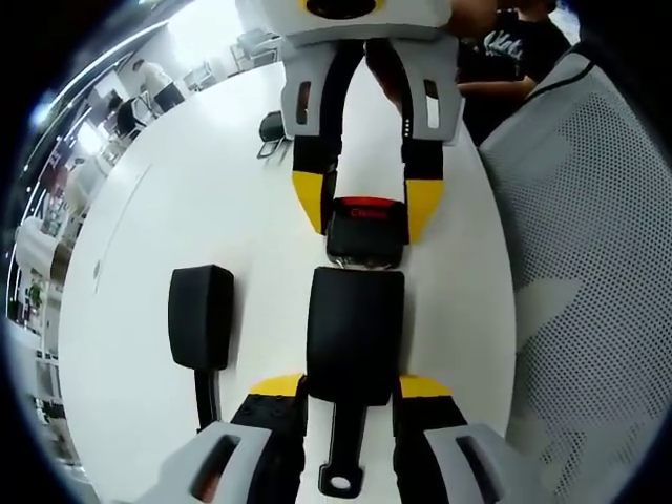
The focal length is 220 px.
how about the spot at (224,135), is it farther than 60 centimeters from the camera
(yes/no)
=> no
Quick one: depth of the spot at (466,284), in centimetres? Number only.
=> 13.7
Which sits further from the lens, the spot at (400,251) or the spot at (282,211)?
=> spot at (282,211)
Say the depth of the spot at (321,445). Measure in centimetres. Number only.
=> 10.8
